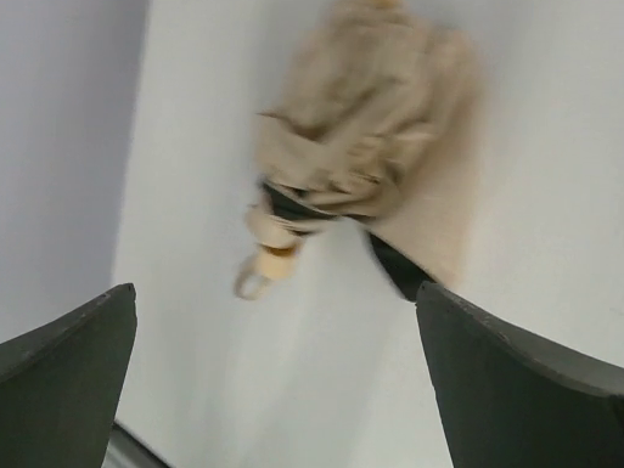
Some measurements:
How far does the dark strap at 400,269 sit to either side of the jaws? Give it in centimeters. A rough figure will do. right 7
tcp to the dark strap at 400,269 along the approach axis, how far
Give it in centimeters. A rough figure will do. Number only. 8
